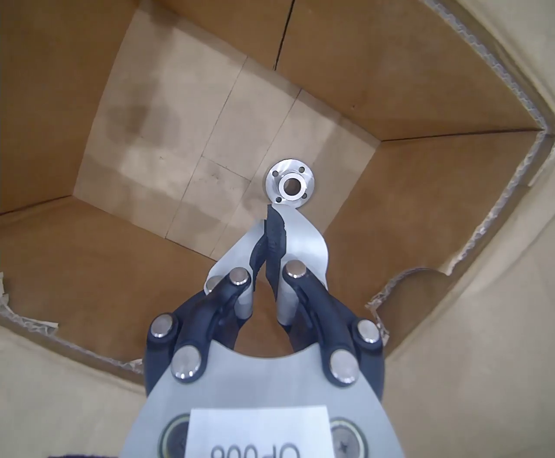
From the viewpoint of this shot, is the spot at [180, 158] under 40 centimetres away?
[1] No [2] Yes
2
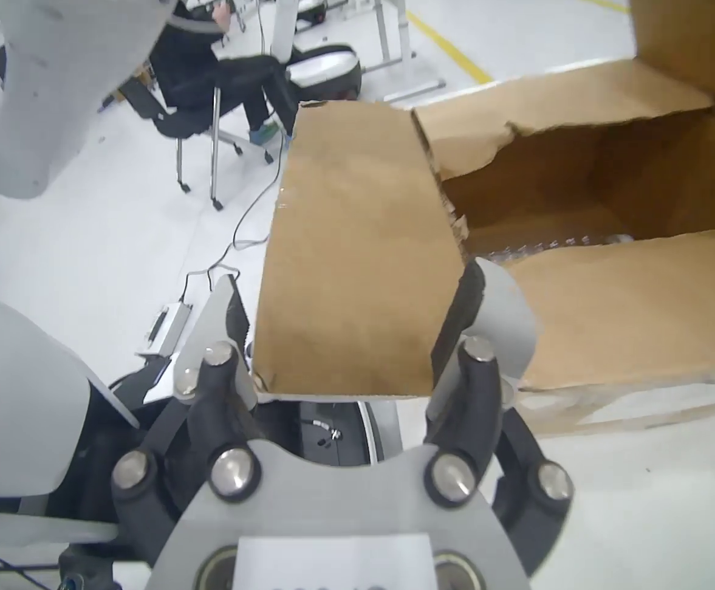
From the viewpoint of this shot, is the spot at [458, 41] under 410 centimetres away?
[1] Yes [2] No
1
